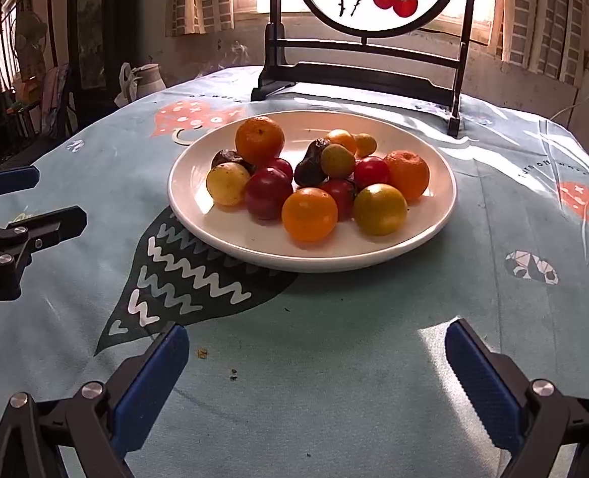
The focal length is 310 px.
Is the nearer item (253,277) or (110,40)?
(253,277)

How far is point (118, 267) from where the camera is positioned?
22.0cm

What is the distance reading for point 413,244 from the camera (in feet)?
0.598

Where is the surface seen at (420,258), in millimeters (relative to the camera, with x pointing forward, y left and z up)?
(212, -91, -14)

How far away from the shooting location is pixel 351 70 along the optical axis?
0.486m

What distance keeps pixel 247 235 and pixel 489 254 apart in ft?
0.619

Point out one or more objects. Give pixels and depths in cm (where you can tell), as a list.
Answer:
- yellow fruit (227, 183): 24.0 cm
- white oval plate (232, 240)

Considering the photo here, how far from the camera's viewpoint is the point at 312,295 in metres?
0.197

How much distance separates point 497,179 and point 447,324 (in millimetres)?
216

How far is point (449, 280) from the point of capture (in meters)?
0.194

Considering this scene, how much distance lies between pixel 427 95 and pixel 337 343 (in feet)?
1.519

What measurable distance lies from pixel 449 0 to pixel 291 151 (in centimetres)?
34.7

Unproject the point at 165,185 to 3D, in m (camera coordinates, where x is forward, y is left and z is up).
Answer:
(0.299, 0.135, 0.055)

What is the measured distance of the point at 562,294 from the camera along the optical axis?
0.543 feet

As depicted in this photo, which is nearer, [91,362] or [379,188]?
[91,362]

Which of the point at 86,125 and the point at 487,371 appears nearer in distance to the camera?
the point at 487,371

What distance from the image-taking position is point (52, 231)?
0.424 feet

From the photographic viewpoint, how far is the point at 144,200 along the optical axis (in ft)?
0.933
